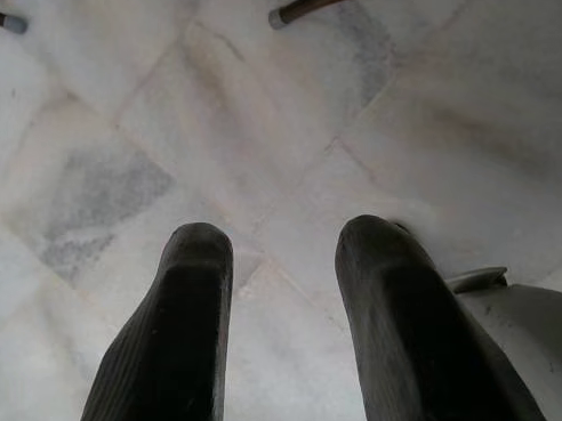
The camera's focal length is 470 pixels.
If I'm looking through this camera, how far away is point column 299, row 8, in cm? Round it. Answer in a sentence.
The distance from the camera to point column 299, row 8 is 64 centimeters.

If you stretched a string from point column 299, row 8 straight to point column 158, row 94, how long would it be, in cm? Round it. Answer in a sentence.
The segment joining point column 299, row 8 and point column 158, row 94 has a length of 25 centimeters.

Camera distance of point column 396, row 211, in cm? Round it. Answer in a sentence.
Judging by eye, point column 396, row 211 is 66 centimeters from the camera.

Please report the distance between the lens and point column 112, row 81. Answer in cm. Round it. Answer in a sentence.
Looking through the camera, point column 112, row 81 is about 72 centimeters away.

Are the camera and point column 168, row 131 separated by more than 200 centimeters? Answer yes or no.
no

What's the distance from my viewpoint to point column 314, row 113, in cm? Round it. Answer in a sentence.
The range from the camera to point column 314, row 113 is 67 centimeters.

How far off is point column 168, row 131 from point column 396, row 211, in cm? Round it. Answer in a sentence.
The Euclidean distance from point column 396, row 211 to point column 168, row 131 measures 36 centimeters.

